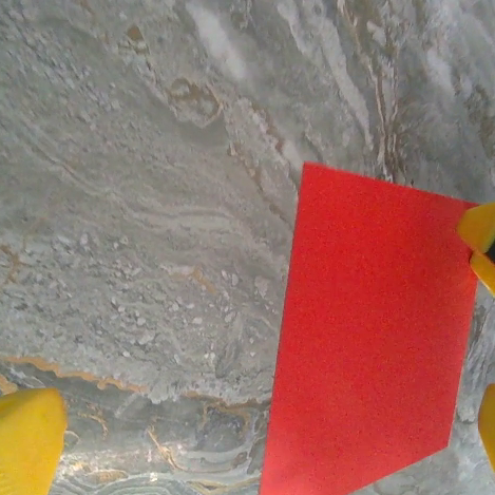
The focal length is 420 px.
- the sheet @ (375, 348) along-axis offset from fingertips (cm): 13.3
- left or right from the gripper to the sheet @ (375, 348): right
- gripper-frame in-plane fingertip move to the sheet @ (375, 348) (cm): 6.5 to the right, 8.8 down
